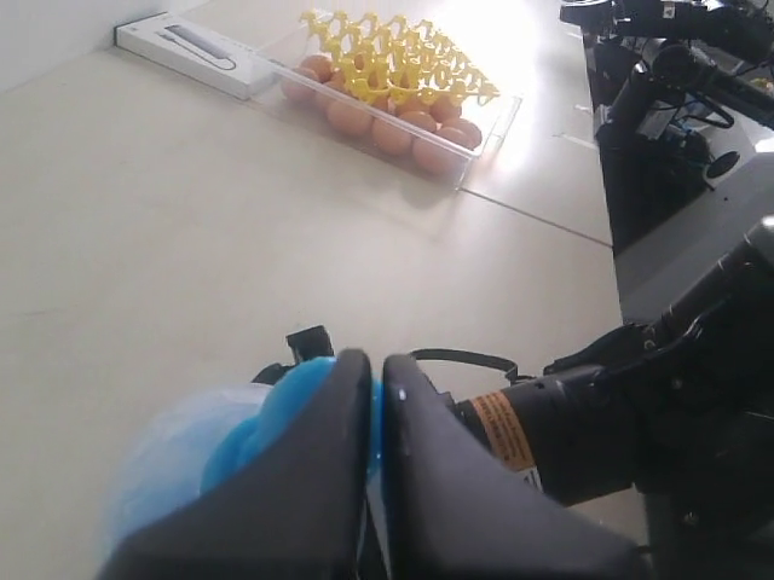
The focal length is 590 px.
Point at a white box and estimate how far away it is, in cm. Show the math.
Location: (194, 51)
Edges: (128, 23), (270, 84)
Size in the image = sqrt((270 - 128)^2 + (84 - 23)^2) = 155 px
Physical size ≈ 18.5 cm
Depth = focal length * physical size / size in the image = 590 * 18.5 / 155 = 70.4 cm
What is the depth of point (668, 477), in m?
0.288
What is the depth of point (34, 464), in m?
0.339
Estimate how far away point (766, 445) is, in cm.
27.6
